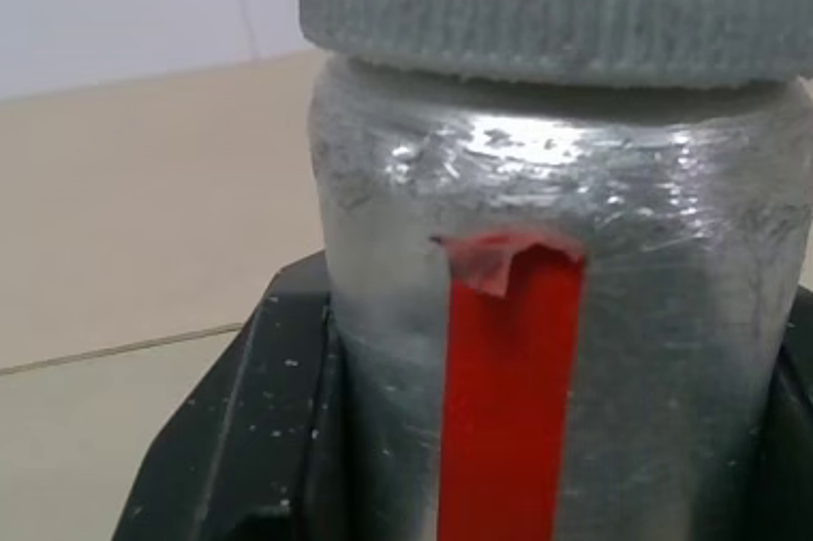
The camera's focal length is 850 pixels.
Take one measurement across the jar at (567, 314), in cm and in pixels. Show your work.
Actual span ~ 3.6 cm
Edge pixels: (334, 314), (786, 314)
Span in the image = 786 - 334 = 452 px
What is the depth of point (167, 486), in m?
0.060
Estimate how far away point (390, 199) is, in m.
0.062
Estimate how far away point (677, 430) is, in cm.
6.4
